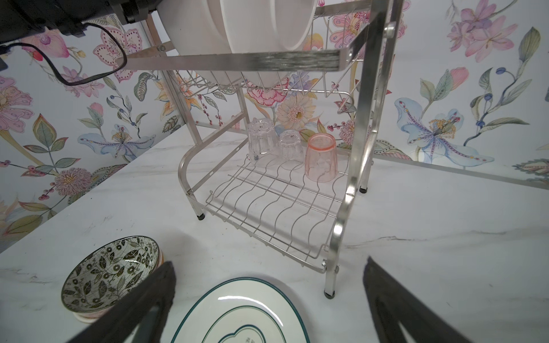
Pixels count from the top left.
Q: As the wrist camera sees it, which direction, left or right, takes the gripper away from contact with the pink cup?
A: left
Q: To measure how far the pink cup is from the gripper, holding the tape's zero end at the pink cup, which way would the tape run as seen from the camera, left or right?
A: left
